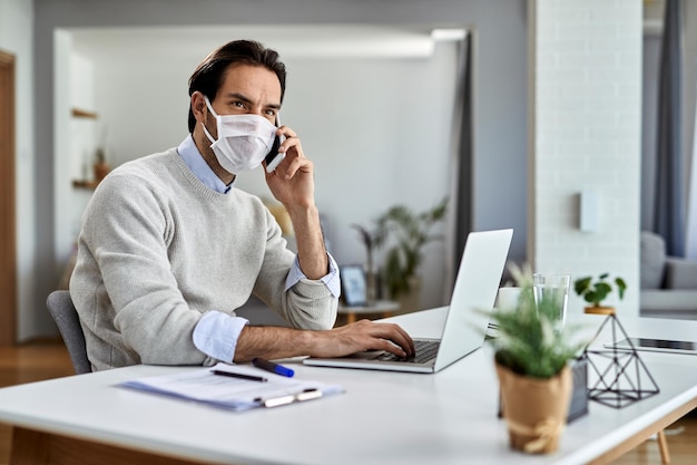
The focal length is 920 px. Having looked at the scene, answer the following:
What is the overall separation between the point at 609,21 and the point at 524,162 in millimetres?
2512

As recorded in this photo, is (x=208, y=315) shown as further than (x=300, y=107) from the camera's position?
No

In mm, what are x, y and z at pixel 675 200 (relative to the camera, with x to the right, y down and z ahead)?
(2599, -257, 7297)

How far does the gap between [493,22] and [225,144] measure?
5221mm

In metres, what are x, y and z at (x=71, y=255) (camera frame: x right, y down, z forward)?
(-2.19, 0.18, 7.25)

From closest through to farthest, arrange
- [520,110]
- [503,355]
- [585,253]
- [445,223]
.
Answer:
[503,355] < [585,253] < [520,110] < [445,223]

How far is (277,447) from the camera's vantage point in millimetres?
913

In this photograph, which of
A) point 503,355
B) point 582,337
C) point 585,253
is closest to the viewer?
point 503,355

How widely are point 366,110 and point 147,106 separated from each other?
223 centimetres

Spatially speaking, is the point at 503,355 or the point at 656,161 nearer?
the point at 503,355

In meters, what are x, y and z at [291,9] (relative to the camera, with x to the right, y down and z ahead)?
(-0.42, -1.65, 6.78)

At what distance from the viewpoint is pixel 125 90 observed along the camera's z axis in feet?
30.5

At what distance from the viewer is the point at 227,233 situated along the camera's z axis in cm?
186

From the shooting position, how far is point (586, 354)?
142 cm

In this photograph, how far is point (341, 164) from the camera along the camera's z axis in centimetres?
920

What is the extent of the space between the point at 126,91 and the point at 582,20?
5981 mm

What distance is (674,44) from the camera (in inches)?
277

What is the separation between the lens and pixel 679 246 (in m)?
7.24

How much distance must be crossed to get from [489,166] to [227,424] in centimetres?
603

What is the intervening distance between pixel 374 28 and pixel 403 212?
194 centimetres

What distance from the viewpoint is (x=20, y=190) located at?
688 centimetres

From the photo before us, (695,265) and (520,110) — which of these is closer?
(695,265)

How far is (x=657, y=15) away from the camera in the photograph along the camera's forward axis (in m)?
7.74
